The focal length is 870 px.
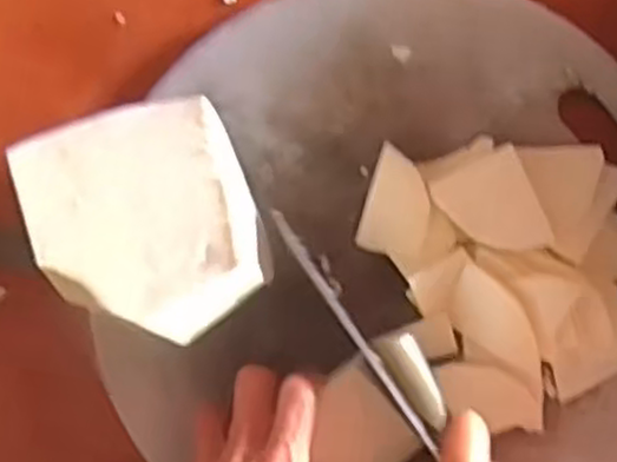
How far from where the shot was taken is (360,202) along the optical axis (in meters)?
0.449

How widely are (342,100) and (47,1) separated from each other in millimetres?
153

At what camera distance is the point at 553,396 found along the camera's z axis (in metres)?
0.443

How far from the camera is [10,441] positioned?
47.0 centimetres

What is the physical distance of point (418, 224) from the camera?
0.438 m

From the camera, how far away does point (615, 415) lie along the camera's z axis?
44.5 centimetres

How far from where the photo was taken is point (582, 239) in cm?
42.0

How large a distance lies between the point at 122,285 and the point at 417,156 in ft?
0.519

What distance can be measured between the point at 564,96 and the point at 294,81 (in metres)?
0.136

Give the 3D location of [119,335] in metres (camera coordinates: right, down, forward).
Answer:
(-0.094, 0.054, 0.462)

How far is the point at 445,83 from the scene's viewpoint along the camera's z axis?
0.437 meters

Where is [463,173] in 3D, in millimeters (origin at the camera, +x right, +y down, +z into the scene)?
(78, -29, 434)

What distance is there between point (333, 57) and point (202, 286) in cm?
13.8

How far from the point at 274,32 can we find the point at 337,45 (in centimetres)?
3.2

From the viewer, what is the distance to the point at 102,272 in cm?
38.9

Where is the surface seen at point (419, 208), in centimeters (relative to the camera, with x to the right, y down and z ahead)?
(5.7, -1.1, 43.8)

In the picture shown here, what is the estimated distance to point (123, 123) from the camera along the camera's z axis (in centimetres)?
42.4
